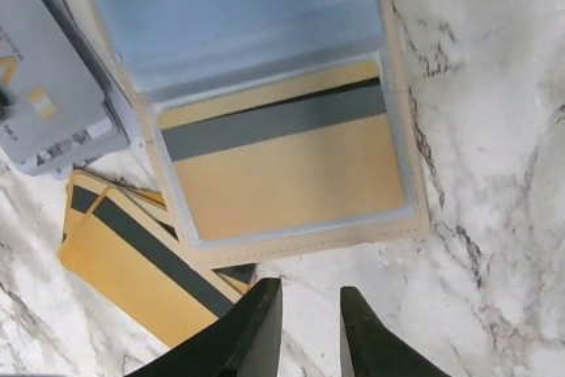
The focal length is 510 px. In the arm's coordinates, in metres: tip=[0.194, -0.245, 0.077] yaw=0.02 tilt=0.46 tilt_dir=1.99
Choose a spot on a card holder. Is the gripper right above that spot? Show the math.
Card holder: pixel (325, 244)
Where the gripper would land: (338, 221)
Offset right in the picture ≈ -0.007 m
Offset up in the picture ≈ -0.015 m
Picture right, in the arm's axes = (cos(yaw), sin(yaw)) = (cos(0.02), sin(0.02)) = (1.000, 0.020)
Picture up, in the arm's axes = (-sin(yaw), cos(yaw)) = (-0.020, 1.000)
Move = offset right × picture right + offset up × picture up = -0.007 × (1.000, 0.020) + (-0.015) × (-0.020, 1.000) = (-0.007, -0.015) m
Goal = tip + move = (0.194, -0.245) + (-0.007, -0.015) = (0.187, -0.260) m
Length of the move = √((-0.007)² + (-0.015)²) = 0.017 m
Lined up (within 0.02 m)? 0.017 < 0.02, so yes
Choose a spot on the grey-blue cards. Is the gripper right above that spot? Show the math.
Grey-blue cards: pixel (37, 59)
Where the gripper would land: (338, 221)
Offset right in the picture ≈ -0.116 m
Offset up in the picture ≈ 0.057 m
Picture right, in the arm's axes = (cos(yaw), sin(yaw)) = (cos(0.02), sin(0.02)) = (1.000, 0.020)
Picture up, in the arm's axes = (-sin(yaw), cos(yaw)) = (-0.020, 1.000)
Move = offset right × picture right + offset up × picture up = -0.116 × (1.000, 0.020) + 0.057 × (-0.020, 1.000) = (-0.117, 0.055) m
Goal = tip + move = (0.194, -0.245) + (-0.117, 0.055) = (0.077, -0.190) m
Length of the move = √((-0.117)² + 0.055²) = 0.129 m
Lined up (within 0.02 m)? 0.129 ≥ 0.02, so no
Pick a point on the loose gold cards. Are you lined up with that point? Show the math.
Loose gold cards: pixel (141, 262)
Where the gripper would land: (338, 221)
Offset right in the picture ≈ -0.091 m
Offset up in the picture ≈ -0.030 m
Picture right, in the arm's axes = (cos(yaw), sin(yaw)) = (cos(0.02), sin(0.02)) = (1.000, 0.020)
Picture up, in the arm's axes = (-sin(yaw), cos(yaw)) = (-0.020, 1.000)
Move = offset right × picture right + offset up × picture up = -0.091 × (1.000, 0.020) + (-0.030) × (-0.020, 1.000) = (-0.090, -0.032) m
Goal = tip + move = (0.194, -0.245) + (-0.090, -0.032) = (0.104, -0.277) m
Length of the move = √((-0.090)² + (-0.032)²) = 0.096 m
Lined up (within 0.02 m)? 0.096 ≥ 0.02, so no
